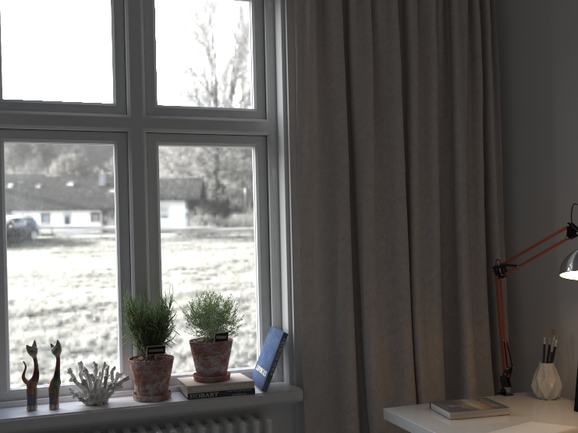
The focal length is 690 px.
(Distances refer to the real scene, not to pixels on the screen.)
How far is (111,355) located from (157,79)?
1007 millimetres

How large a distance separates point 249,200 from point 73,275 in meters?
0.70

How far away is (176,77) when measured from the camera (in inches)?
99.9

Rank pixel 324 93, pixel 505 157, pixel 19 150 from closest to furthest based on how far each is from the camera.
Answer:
pixel 19 150 → pixel 324 93 → pixel 505 157

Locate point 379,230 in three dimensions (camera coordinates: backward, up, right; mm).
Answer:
(-2556, -51, 333)

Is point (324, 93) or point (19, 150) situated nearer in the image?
point (19, 150)

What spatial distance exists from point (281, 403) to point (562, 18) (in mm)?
1695

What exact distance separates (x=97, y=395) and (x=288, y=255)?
2.71 ft

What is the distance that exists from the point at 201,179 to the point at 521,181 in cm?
123

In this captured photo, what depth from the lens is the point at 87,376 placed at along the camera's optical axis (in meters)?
2.24

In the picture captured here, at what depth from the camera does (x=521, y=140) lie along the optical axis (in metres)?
2.70

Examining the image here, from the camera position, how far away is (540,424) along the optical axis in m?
2.04

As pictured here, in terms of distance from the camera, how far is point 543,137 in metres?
2.58

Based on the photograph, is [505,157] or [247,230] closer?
[247,230]

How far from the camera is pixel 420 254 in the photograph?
8.46ft

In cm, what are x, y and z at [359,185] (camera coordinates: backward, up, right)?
(-249, 11, 25)

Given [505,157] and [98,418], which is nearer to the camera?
[98,418]

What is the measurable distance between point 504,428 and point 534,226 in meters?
0.90

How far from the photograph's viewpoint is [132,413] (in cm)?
223

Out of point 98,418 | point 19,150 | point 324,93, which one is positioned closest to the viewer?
point 98,418

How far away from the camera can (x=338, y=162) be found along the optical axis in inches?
97.5

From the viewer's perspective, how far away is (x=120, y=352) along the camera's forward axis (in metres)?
2.41

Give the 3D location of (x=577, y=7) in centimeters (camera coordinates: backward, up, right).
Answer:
(-242, 72, 99)
